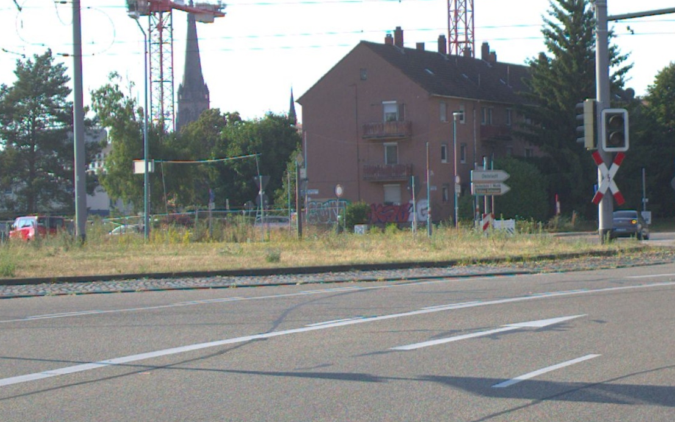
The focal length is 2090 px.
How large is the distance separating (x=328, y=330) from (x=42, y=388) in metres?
6.53

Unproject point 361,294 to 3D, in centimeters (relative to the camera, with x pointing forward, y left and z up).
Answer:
(2897, -33, -115)

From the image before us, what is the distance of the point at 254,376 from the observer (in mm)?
17607

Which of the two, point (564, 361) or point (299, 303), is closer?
point (564, 361)

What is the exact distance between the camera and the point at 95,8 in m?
61.8

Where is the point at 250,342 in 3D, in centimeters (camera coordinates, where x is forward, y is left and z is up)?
(2114, 88, -132)

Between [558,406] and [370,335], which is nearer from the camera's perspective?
[558,406]

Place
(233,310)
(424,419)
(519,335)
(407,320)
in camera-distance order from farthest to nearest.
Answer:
(233,310), (407,320), (519,335), (424,419)

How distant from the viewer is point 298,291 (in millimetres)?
29621

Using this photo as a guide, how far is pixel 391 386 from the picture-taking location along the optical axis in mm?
16597

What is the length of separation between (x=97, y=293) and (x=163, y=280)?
2086mm

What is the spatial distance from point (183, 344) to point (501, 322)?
412 cm

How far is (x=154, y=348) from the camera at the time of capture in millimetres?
20330

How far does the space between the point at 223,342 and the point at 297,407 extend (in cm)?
602

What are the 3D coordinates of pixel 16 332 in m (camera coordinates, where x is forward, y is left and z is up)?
(22.78, 3.49, -1.31)

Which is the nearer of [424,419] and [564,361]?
[424,419]

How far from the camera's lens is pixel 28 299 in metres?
28.7

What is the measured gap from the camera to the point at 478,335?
21459mm

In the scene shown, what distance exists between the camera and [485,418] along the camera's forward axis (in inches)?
570

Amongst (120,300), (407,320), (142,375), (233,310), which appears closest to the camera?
(142,375)

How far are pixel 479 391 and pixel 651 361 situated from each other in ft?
9.74

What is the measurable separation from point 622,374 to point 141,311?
31.7 feet

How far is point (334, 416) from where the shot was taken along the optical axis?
1457 cm
